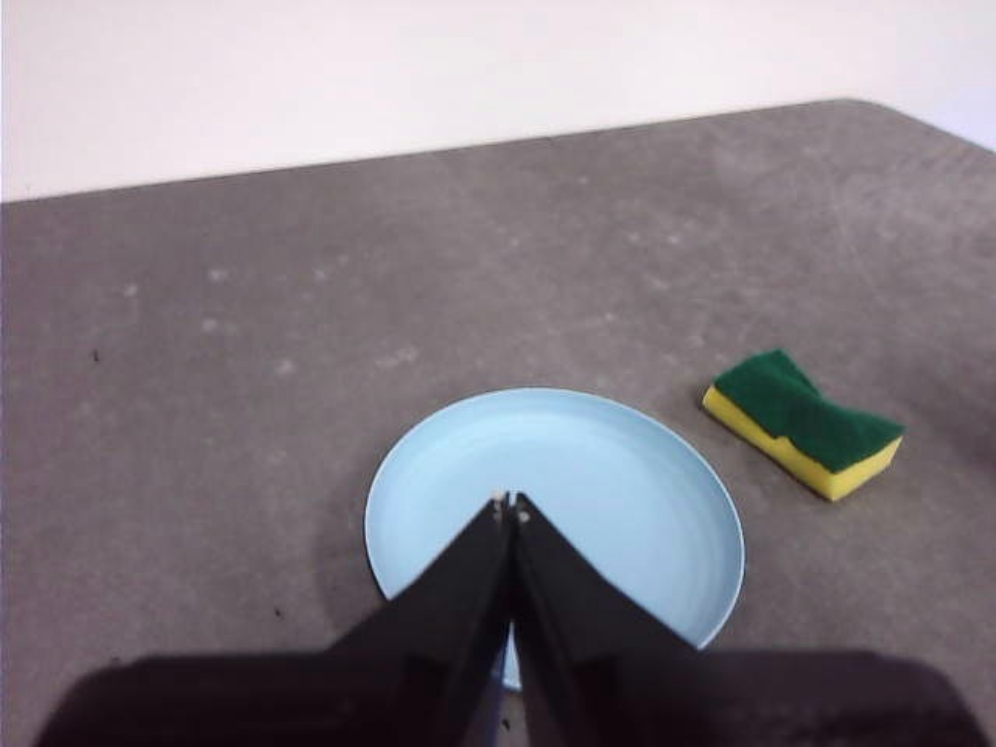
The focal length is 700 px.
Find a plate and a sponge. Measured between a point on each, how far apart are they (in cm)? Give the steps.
Plate: at (617, 481), depth ≈ 42.5 cm
Sponge: at (834, 447), depth ≈ 42.3 cm
Gap in the image plane ≈ 13.1 cm
Depth gap = 42.5 − 42.3 = 0.2 cm
Distance = √(gap in the image plane² + depth gap²) = √(13.1² + 0.2²) = 13.1 cm
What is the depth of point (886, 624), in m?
0.368
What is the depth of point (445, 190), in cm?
73.4
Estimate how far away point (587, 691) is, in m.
0.065
